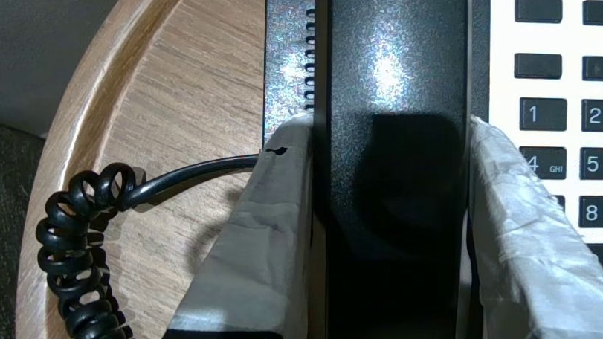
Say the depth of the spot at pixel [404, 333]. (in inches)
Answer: 3.7
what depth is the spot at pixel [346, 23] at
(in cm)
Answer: 8.9
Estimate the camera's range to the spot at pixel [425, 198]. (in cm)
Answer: 9.0
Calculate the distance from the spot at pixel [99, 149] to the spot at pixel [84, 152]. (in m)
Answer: 0.005
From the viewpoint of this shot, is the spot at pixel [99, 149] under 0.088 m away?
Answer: no
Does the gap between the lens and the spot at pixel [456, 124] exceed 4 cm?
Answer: yes
